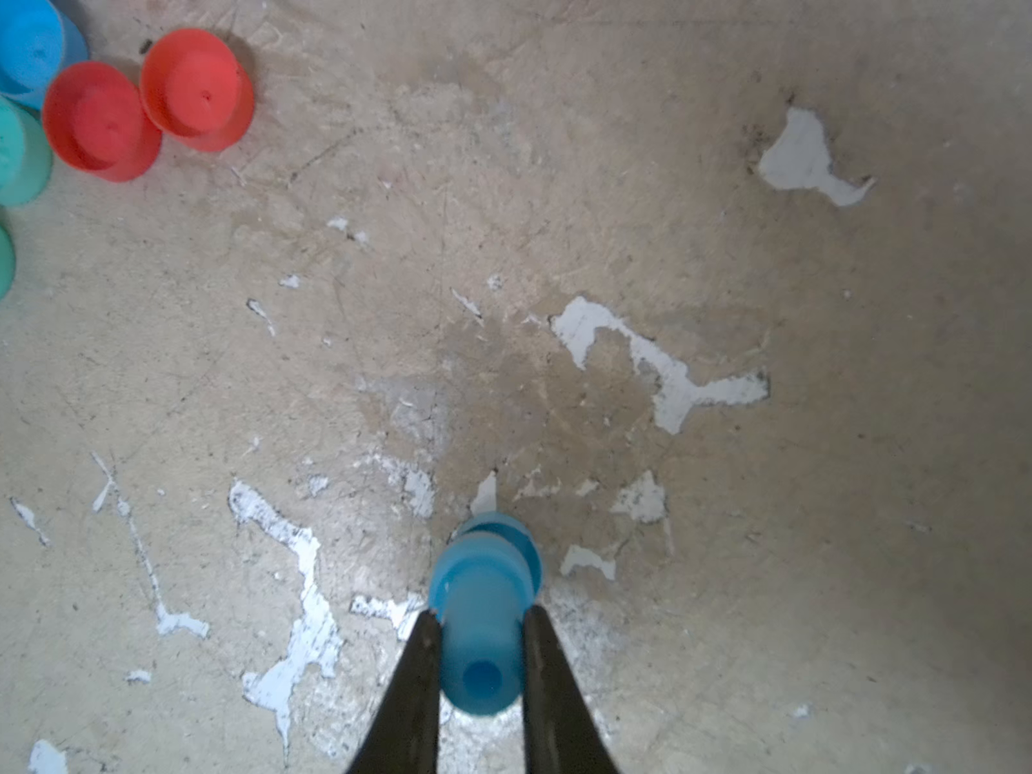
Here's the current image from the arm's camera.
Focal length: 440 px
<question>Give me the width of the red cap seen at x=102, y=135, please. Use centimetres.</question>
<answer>2.6</answer>
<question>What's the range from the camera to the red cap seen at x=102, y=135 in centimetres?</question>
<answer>11.9</answer>
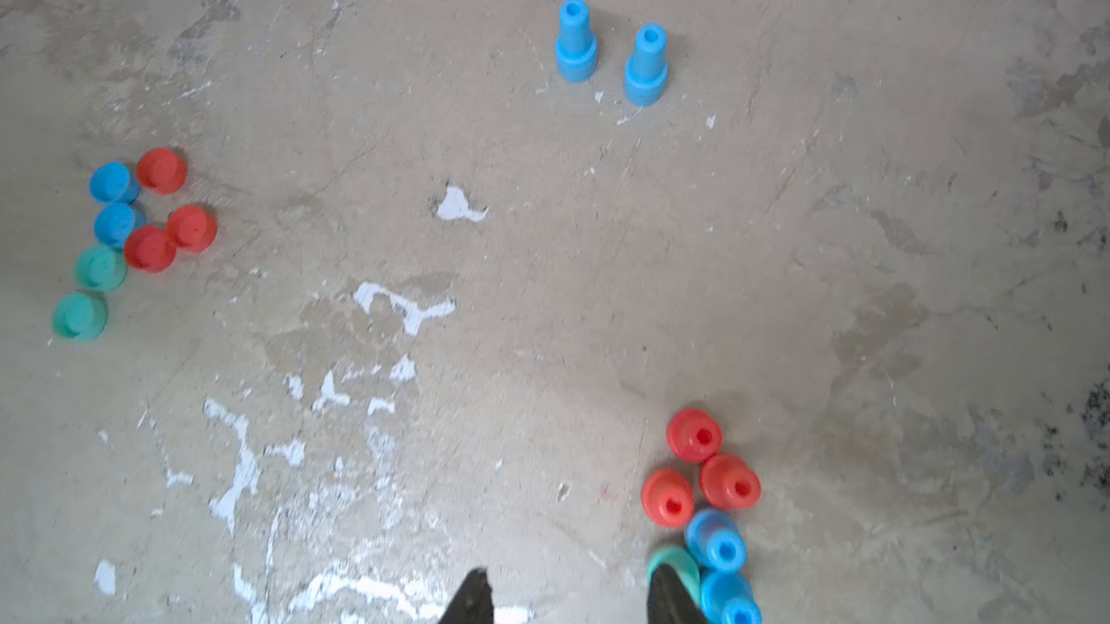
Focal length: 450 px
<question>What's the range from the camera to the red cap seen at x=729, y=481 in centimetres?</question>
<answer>20.5</answer>
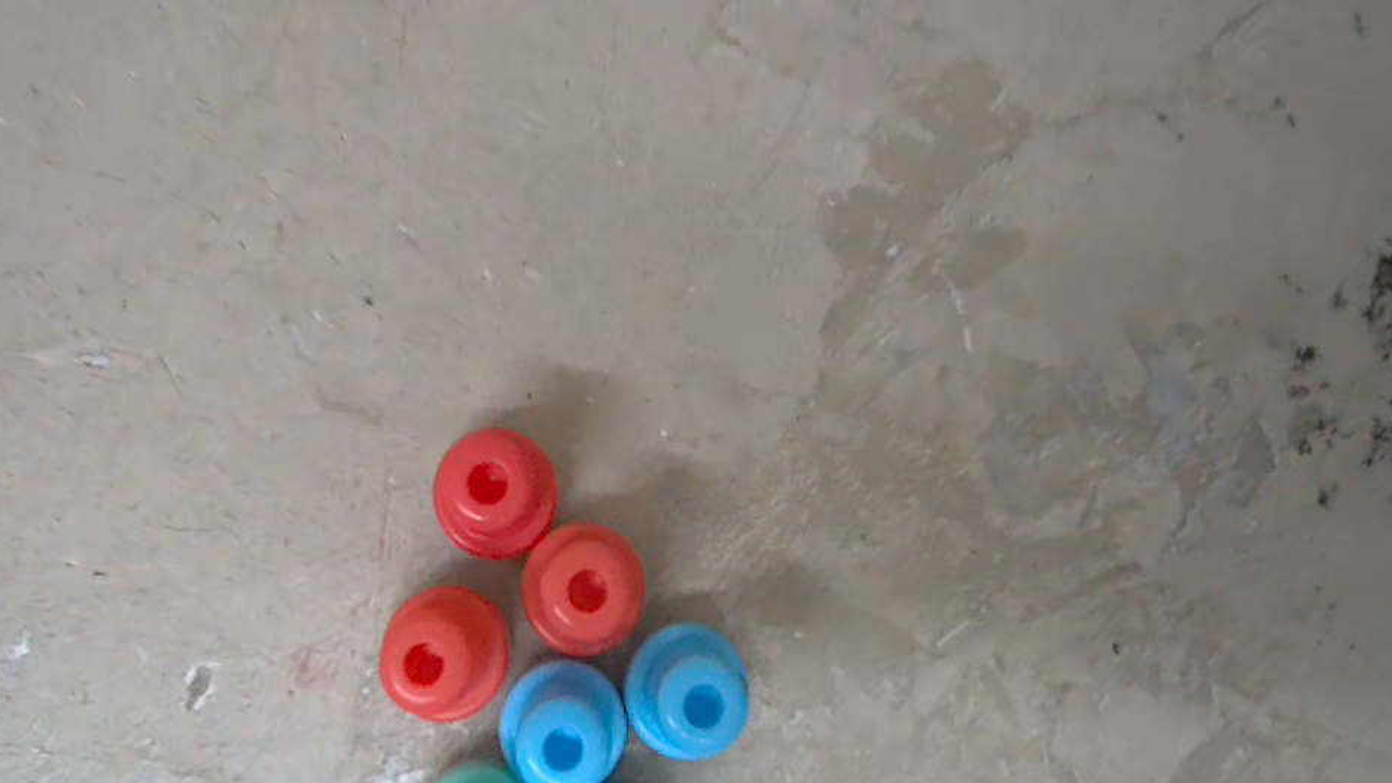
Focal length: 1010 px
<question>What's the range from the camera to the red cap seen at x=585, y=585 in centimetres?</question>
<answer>19.2</answer>
